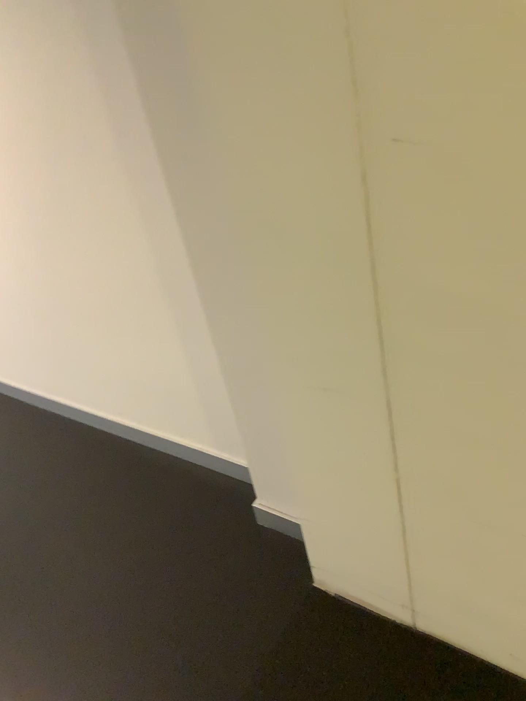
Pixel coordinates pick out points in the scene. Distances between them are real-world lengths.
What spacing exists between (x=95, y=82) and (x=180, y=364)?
0.82m

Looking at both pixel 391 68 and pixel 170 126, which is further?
pixel 170 126

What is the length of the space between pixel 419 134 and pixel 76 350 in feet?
5.58

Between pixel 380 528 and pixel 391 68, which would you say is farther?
pixel 380 528

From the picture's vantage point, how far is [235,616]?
155 centimetres

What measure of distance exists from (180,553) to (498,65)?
154cm

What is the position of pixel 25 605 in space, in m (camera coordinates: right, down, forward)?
(-0.71, 0.76, 1.73)

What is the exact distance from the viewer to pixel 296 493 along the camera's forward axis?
4.61 feet

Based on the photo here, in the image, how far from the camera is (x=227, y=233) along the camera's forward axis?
112cm

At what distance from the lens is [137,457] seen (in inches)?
86.6

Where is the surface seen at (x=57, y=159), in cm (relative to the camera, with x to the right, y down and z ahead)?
(-58, -53, 164)

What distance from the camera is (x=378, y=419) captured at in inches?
43.6

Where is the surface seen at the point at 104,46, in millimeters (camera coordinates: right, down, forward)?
(-360, -680, 1317)

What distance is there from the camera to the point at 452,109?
732 mm

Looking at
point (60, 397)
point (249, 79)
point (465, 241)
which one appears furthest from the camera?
point (60, 397)

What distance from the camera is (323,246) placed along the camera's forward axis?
0.96 metres

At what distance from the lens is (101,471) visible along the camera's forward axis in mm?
2172

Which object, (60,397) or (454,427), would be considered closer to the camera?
(454,427)

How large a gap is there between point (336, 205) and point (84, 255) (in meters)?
1.14

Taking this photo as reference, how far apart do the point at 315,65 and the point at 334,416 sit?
2.12 feet

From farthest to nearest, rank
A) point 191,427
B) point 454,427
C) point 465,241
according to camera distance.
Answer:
point 191,427 > point 454,427 > point 465,241

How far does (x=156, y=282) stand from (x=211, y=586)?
0.88m

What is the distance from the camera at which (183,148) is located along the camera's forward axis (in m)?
1.18
